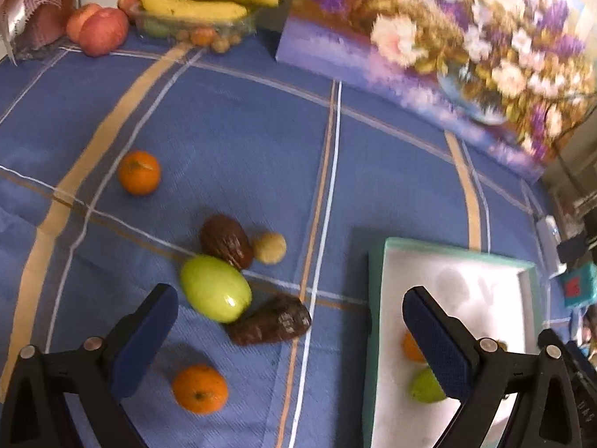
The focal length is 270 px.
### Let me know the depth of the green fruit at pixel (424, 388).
Its depth is about 6.2 inches.

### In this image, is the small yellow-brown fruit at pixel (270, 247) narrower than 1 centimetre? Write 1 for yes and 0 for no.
0

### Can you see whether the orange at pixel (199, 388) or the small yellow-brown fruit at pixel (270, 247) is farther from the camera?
Farther: the small yellow-brown fruit

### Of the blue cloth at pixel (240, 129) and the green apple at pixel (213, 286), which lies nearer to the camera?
I'd say the green apple.

